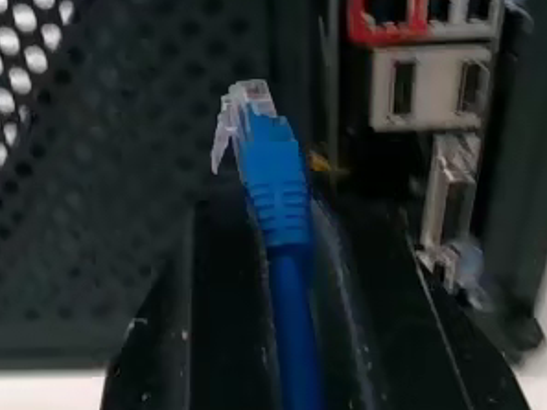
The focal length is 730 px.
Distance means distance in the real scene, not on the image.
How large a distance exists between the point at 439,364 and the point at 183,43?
111 millimetres

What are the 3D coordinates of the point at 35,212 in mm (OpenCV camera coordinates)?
(-64, 2, 193)

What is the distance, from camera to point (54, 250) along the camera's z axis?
202 millimetres

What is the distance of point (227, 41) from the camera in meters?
0.16

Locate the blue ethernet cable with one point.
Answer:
(280, 234)

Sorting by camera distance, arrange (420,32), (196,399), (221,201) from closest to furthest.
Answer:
(196,399) → (221,201) → (420,32)

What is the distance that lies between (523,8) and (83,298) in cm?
14.2

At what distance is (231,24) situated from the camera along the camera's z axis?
0.512 feet

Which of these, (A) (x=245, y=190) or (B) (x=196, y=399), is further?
(A) (x=245, y=190)

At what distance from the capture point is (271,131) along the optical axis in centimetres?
9.7

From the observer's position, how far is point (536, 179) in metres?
0.19

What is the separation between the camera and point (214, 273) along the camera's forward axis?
72 millimetres

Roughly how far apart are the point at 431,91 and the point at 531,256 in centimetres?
6.0

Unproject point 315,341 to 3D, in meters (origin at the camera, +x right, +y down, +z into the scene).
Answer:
(0.004, 0.014, 0.076)

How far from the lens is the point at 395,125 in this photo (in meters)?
0.18

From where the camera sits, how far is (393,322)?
0.222 feet

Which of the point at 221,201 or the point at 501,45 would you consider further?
the point at 501,45

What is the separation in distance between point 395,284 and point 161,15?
0.337 feet
